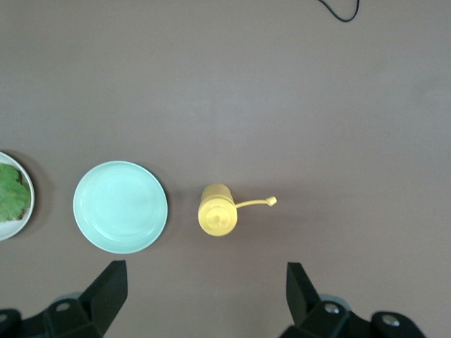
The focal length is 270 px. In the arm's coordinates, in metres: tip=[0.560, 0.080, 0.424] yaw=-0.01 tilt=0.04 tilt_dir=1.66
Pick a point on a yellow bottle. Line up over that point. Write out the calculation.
Yellow bottle: pixel (216, 215)
Where the gripper would land: (220, 187)
Gap right in the picture ≈ -0.004 m
Gap up in the picture ≈ -0.029 m
Picture right, in the arm's axes = (cos(yaw), sin(yaw)) = (cos(-0.01), sin(-0.01)) = (1.000, -0.010)
Picture up, in the arm's axes = (-sin(yaw), cos(yaw)) = (0.010, 1.000)
Move = gap right * picture right + gap up * picture up = -0.004 * (1.000, -0.010) + (-0.029) * (0.010, 1.000) = (-0.004, -0.029) m
Goal = tip + move = (0.560, 0.080) + (-0.004, -0.029) = (0.556, 0.051) m
Distance to move = sqrt((-0.004)^2 + (-0.029)^2) = 0.029 m
Lined up before moving (within 0.02 m)? 0.029 >= 0.02, so no
